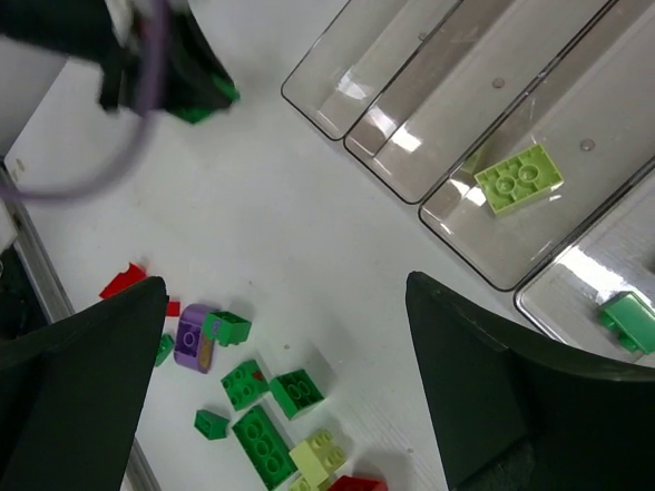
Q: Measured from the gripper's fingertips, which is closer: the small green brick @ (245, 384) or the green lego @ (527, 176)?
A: The green lego
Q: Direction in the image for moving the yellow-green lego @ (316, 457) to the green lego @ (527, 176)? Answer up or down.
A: Up
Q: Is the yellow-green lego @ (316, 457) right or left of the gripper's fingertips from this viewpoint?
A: Right
